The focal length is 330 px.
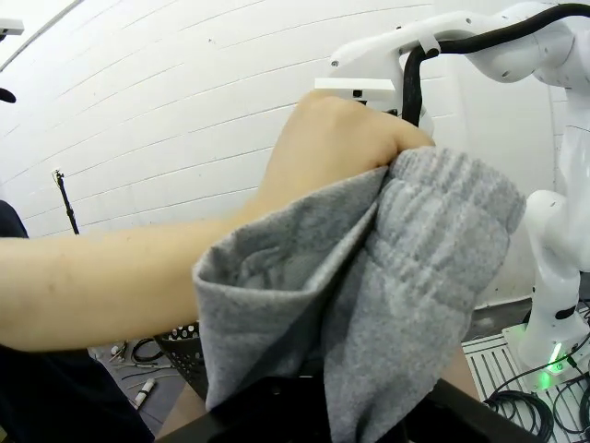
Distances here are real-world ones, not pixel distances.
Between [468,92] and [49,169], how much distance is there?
2.655 metres

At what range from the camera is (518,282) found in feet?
5.352

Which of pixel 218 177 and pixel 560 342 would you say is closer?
pixel 560 342

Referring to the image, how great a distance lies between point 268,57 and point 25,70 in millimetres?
1853

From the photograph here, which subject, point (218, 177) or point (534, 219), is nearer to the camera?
point (534, 219)

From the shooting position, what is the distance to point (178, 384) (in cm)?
189.6

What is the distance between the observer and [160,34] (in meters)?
1.519

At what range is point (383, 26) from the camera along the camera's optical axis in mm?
1402

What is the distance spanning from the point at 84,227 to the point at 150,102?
101.7 cm

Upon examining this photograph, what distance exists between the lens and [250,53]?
152.8 centimetres

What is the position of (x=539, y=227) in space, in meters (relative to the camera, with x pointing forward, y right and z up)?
(0.539, 0.488, -0.002)

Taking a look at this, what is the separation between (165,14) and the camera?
57.82 inches

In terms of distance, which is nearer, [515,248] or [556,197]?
[556,197]

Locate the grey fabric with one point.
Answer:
(387, 295)

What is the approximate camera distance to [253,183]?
68.68 inches

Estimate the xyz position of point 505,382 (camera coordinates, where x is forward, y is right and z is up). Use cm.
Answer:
(57.4, 46.4, -34.3)

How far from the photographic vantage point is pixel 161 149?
175.0 cm

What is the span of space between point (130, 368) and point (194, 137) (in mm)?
1711
